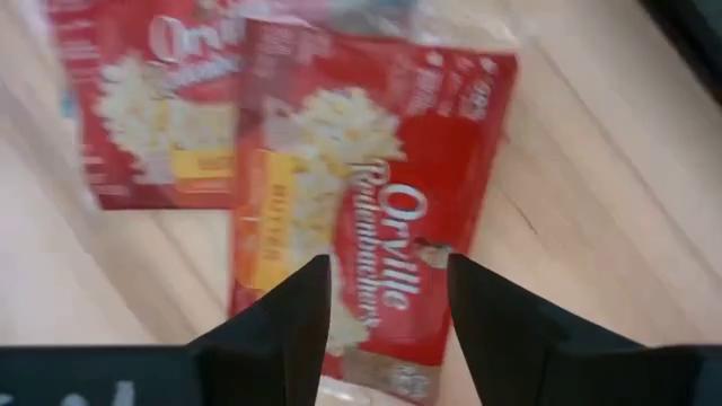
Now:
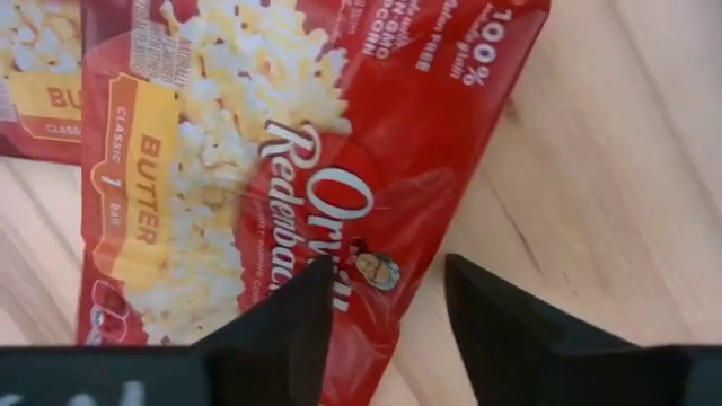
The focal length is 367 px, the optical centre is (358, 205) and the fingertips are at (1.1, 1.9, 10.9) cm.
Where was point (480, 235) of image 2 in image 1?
[501, 224]
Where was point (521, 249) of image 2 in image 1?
[530, 231]
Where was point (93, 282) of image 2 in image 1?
[237, 292]
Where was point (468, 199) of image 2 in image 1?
[489, 198]
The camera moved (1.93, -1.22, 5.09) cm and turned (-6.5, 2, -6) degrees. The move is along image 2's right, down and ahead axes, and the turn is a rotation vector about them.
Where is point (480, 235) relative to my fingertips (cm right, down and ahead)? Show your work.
Match in image 1: (501, 224)
Lens distortion: small
With the camera's turn undone = (501, 224) rotated by (6.5, -2, 6) degrees = (486, 196)
Disparity in y = 196 - 235 = -39 px
Pixels from centre = 196 - 205 = -9 px
Depth = (focal length * move down - pixels from centre * move ahead) / disparity = (367 * (-1.22) - (-9) * 5.09) / (-39) = (-447.74 - (-45.81)) / (-39) = -401.93 / (-39) = 10.3 cm
Right of the camera = (x - centre x) * depth / focal length = (480 - 358) * 10.3 / 367 = 3.4 cm
Down from the camera = (y - centre y) * depth / focal length = (235 - 205) * 10.3 / 367 = 0.8 cm
From the fingertips = (right, down, depth) - fingertips = (3.4, 0.8, 10.3) - (1.1, 1.9, 10.9) = (2.3, -1.1, -0.6) cm
Would the fingertips close on that exact spot? maybe
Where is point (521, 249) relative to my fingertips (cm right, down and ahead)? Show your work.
Match in image 1: (530, 231)
Lens distortion: small
With the camera's turn undone = (530, 231) rotated by (6.5, -2, 6) degrees = (513, 206)
Disparity in y = 206 - 249 = -43 px
Pixels from centre = 206 - 205 = 1 px
Depth = (focal length * move down - pixels from centre * move ahead) / disparity = (367 * (-1.22) - 1 * 5.09) / (-43) = (-447.74 - 5.09) / (-43) = -452.83 / (-43) = 10.5 cm
Right of the camera = (x - centre x) * depth / focal length = (521 - 358) * 10.5 / 367 = 4.7 cm
Down from the camera = (y - centre y) * depth / focal length = (249 - 205) * 10.5 / 367 = 1.3 cm
From the fingertips = (right, down, depth) - fingertips = (4.7, 1.3, 10.5) - (1.1, 1.9, 10.9) = (3.6, -0.6, -0.4) cm
Would the fingertips close on that exact spot? maybe
